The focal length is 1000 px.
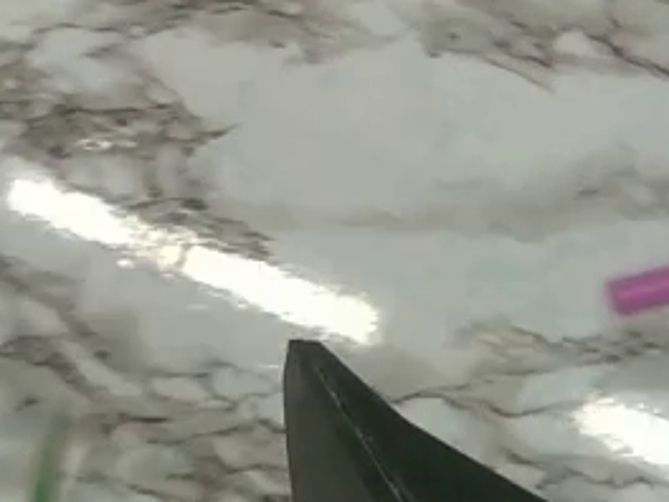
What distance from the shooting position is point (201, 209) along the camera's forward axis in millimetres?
394

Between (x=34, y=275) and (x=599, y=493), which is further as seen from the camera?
(x=34, y=275)

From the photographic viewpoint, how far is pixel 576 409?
0.366 meters

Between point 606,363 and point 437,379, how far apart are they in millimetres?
58

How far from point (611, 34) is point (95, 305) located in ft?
0.726

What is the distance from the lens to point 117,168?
40.1cm

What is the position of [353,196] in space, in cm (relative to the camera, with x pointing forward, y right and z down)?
(38.7, 0.6, -2.1)

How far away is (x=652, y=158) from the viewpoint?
0.376 metres

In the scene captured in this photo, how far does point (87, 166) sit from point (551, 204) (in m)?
0.181

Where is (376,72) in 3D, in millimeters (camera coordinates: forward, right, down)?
(393, 15, -69)

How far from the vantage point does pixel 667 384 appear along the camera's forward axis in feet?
1.193

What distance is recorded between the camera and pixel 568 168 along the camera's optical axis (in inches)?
14.90

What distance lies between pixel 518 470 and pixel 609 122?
0.129 metres

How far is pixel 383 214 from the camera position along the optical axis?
0.384 m

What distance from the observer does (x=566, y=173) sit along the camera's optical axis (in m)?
0.379

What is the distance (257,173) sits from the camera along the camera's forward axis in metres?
0.393

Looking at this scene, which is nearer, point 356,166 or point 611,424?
point 611,424

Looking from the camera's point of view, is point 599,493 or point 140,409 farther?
point 140,409

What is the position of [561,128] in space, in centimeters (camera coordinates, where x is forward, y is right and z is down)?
(38.1, 8.1, -4.5)

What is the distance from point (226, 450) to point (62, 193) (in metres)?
0.125

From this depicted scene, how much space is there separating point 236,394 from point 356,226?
3.08 inches
